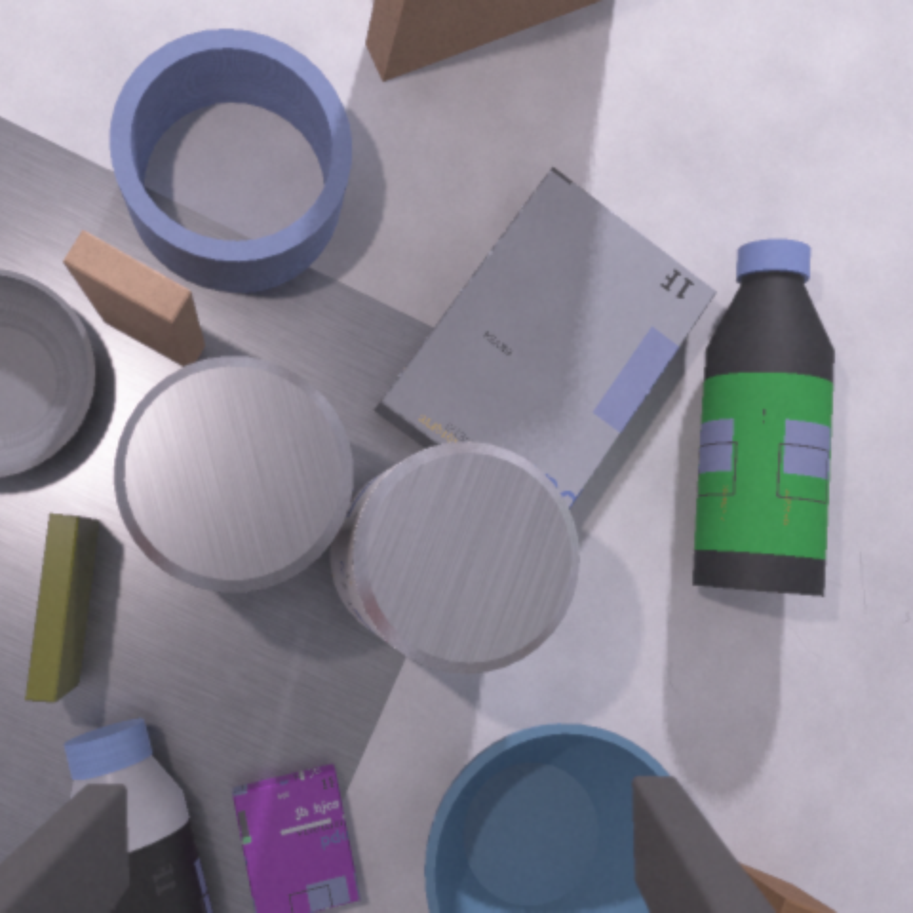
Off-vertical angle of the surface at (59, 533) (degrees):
90
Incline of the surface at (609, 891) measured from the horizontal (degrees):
60
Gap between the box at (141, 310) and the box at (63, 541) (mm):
71
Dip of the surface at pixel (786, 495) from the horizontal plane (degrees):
7
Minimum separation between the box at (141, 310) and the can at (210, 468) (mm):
18
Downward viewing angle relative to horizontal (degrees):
78
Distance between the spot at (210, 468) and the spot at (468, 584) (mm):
88
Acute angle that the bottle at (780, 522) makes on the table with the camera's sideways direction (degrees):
85
